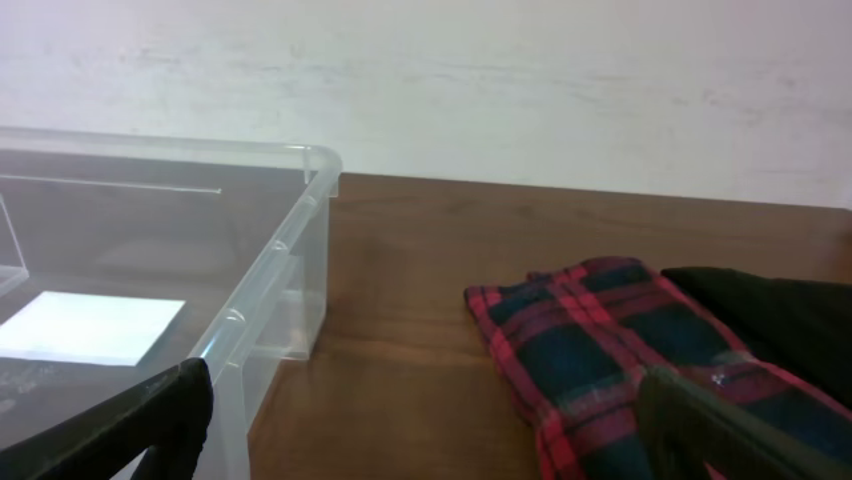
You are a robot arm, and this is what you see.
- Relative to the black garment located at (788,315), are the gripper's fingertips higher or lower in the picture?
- In the picture, the gripper's fingertips appear lower than the black garment located at (788,315).
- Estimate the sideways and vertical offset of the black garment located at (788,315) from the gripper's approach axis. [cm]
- You'd move 27.0 cm right and 11.2 cm down.
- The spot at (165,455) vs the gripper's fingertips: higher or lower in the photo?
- The spot at (165,455) is lower in the photo.
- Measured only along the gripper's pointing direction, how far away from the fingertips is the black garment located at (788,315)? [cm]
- Roughly 19.5 cm ahead of the tips.
